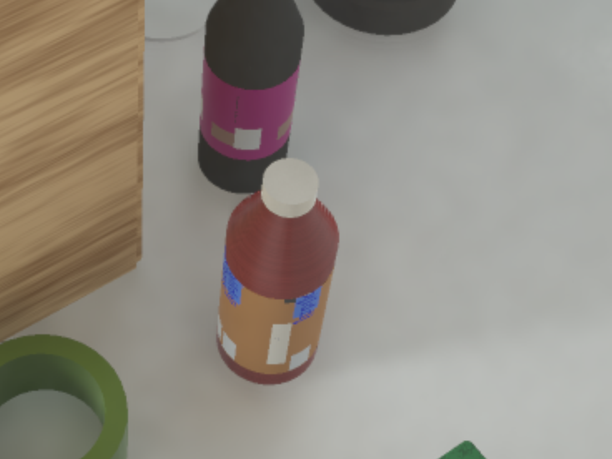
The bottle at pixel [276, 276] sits 90.5 cm from the camera.
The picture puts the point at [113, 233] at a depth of 99.5 cm.
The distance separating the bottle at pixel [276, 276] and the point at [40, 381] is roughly 17.9 cm.
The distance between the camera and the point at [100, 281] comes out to 103.2 cm.
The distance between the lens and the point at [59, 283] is 100.0 cm.
